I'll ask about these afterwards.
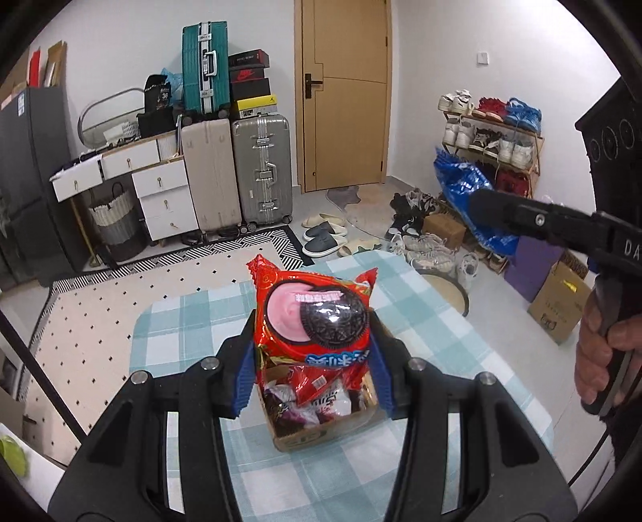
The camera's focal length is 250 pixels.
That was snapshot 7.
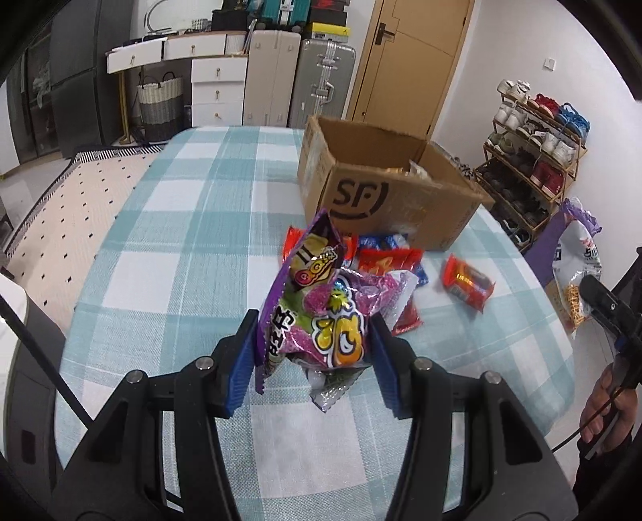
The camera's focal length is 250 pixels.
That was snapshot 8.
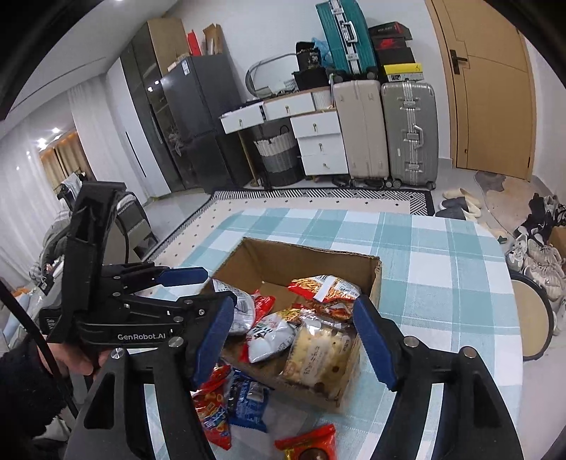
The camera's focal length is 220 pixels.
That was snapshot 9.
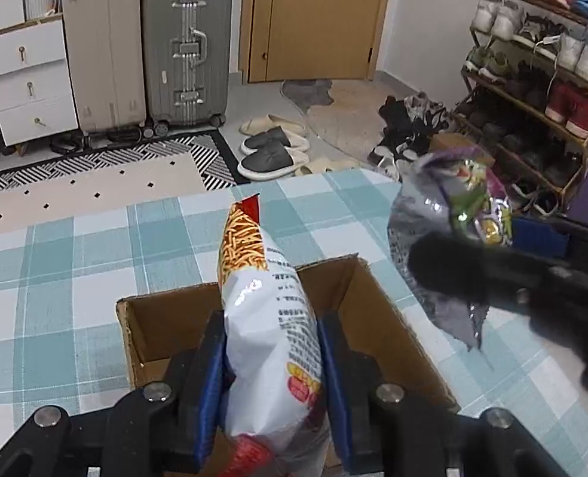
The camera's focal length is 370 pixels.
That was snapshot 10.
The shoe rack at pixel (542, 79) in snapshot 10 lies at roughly 115.3cm from the camera.
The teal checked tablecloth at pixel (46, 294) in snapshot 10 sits 36.1cm from the camera.
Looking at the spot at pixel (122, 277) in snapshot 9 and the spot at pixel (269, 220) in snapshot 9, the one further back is the spot at pixel (269, 220) in snapshot 9.
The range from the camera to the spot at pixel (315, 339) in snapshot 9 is 19.7cm.
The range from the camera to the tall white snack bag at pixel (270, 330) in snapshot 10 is 9.7cm.
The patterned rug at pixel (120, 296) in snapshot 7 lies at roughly 111.0cm from the camera.
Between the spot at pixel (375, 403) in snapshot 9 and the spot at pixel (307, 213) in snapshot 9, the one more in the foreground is the spot at pixel (375, 403) in snapshot 9.
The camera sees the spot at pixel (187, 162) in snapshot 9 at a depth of 217.6cm.
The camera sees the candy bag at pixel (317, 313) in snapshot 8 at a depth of 9.9cm.
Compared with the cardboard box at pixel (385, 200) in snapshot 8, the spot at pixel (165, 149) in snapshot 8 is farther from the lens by 15.1cm.
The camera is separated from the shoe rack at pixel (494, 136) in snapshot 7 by 107.3cm.
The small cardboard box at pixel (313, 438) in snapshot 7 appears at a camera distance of 24.8cm.
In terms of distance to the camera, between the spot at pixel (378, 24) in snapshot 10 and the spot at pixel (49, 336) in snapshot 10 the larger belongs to the spot at pixel (378, 24) in snapshot 10.
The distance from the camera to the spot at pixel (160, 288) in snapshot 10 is 40.0cm.
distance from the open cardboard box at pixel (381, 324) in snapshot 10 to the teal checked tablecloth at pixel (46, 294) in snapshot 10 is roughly 36.9cm
